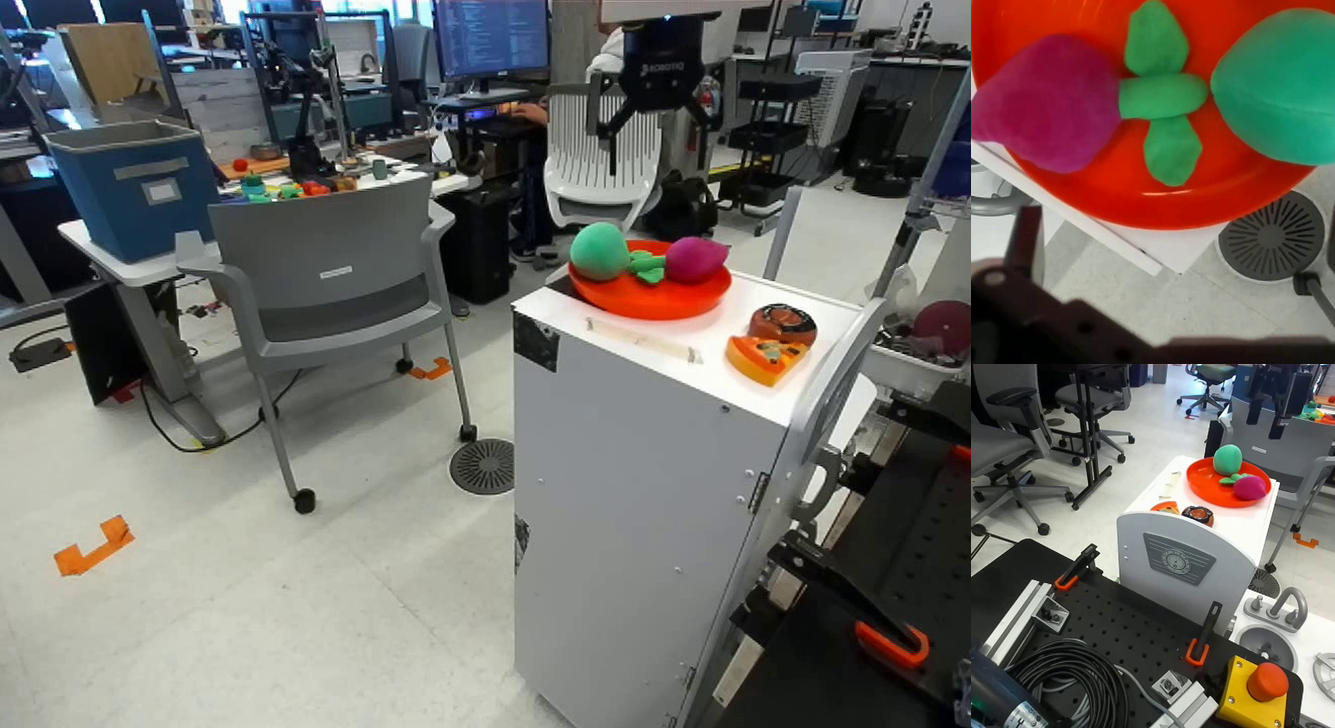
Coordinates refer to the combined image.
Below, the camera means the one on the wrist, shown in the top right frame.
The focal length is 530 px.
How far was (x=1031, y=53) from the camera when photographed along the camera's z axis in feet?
0.742

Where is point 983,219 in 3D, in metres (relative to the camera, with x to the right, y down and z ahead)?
(-0.230, 0.051, 0.695)

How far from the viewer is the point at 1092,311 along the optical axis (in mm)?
96

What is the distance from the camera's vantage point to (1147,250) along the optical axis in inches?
11.63

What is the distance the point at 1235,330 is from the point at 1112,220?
1.114 meters

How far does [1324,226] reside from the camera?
1.196 meters

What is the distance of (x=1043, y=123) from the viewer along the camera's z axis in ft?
0.726

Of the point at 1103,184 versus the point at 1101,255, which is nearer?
the point at 1103,184

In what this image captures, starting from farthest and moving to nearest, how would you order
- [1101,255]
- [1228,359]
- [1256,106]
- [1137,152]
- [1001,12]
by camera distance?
1. [1101,255]
2. [1137,152]
3. [1001,12]
4. [1256,106]
5. [1228,359]

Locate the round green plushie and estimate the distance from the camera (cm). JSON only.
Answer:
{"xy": [1300, 86], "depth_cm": 20.5}

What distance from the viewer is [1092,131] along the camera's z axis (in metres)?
0.230

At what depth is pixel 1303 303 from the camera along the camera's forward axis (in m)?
1.273

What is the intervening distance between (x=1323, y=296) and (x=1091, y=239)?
1.657 feet

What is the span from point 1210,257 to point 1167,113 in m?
1.008

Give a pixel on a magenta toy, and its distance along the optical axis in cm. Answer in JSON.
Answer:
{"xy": [1059, 108], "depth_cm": 22.0}

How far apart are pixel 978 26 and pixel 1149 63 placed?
82mm

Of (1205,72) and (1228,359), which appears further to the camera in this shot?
(1205,72)

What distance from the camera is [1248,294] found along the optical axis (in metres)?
1.266

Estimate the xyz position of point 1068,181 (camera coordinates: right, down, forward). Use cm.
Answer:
(-4.3, -0.1, 26.4)
